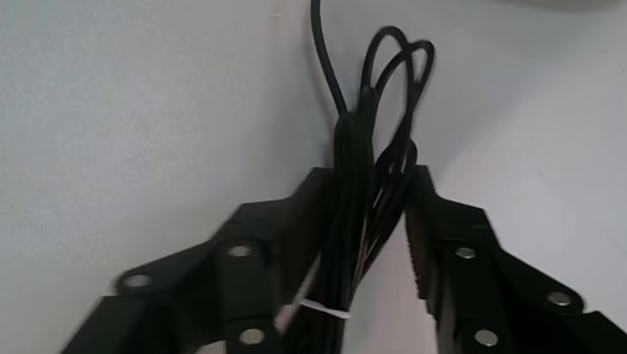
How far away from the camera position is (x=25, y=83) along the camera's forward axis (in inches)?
6.56

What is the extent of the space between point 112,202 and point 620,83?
190mm

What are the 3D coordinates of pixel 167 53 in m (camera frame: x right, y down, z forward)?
(-0.046, -0.040, 0.175)

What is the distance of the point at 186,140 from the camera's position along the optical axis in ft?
0.570

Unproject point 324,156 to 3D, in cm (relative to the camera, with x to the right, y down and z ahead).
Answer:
(0.4, -0.7, 18.2)

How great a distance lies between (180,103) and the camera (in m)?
0.174

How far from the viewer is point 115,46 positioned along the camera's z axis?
6.78 inches

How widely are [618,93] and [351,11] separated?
110 mm

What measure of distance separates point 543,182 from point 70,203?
16.1 centimetres

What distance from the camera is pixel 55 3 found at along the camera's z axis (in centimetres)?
17.0

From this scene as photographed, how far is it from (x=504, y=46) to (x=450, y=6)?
0.025 meters

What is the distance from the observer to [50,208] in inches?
6.49

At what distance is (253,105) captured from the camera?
0.585ft

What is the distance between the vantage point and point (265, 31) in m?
0.181

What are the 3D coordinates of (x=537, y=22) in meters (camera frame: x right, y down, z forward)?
(0.085, -0.059, 0.200)

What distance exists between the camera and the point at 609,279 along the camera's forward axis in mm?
197

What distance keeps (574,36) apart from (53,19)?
0.184 meters
